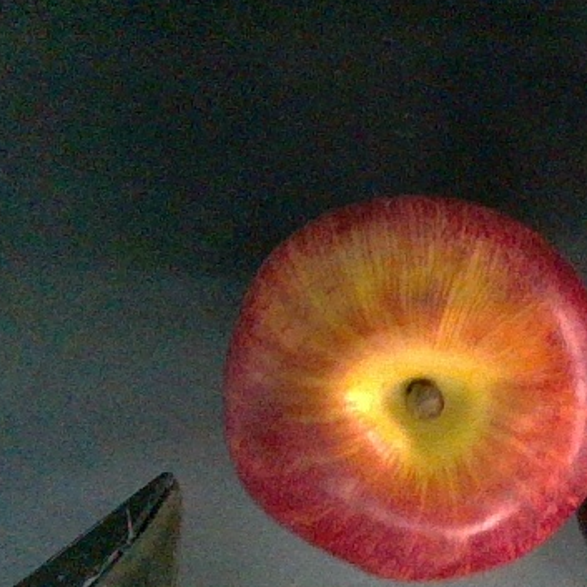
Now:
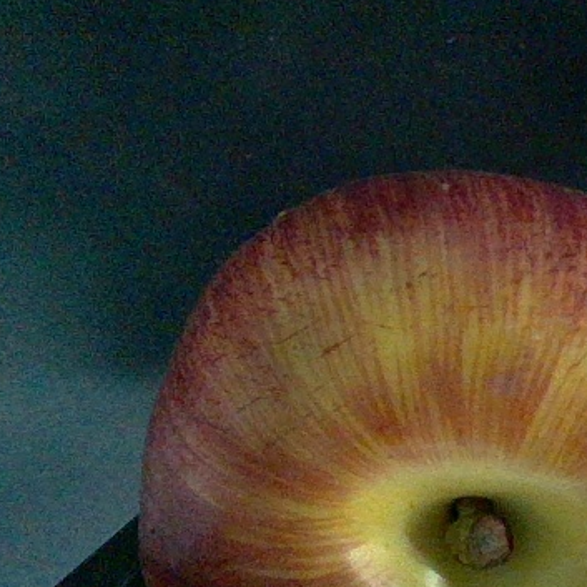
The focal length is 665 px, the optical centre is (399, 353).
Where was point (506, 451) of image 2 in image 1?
[429, 339]
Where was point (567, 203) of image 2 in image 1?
[456, 207]
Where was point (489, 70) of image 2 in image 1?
[435, 132]
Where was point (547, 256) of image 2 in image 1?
[443, 234]
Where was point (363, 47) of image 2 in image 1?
[346, 119]
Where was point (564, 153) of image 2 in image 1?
[491, 187]
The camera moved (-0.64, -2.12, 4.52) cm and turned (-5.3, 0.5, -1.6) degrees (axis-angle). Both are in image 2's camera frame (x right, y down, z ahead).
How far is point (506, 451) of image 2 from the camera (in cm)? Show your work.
In image 1: (429, 339)
Lens distortion: small
With the camera's turn undone = (429, 339) rotated by (5.3, -0.5, 1.6) degrees = (425, 278)
Disparity in y = 278 − 451 = -173 px
Pixels from centre = 278 − 353 = -75 px
Depth = (focal length × move down − pixels from centre × move ahead) / disparity = (665 × (-2.12) − (-75) × 4.52) / (-173) = (-1409.8 − (-339)) / (-173) = -1070.8 / (-173) = 6.2 cm
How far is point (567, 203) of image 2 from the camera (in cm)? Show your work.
In image 1: (456, 207)
Lens distortion: small
With the camera's turn undone = (456, 207) rotated by (5.3, -0.5, 1.6) degrees = (457, 143)
Disparity in x = 457 − 567 = -110 px
Pixels from centre = 457 − 399 = 58 px
Depth = (focal length × move right − pixels from centre × move ahead) / disparity = (665 × (-0.64) − 58 × 4.52) / (-110) = (-425.6 − 262.16) / (-110) = -687.76 / (-110) = 6.3 cm
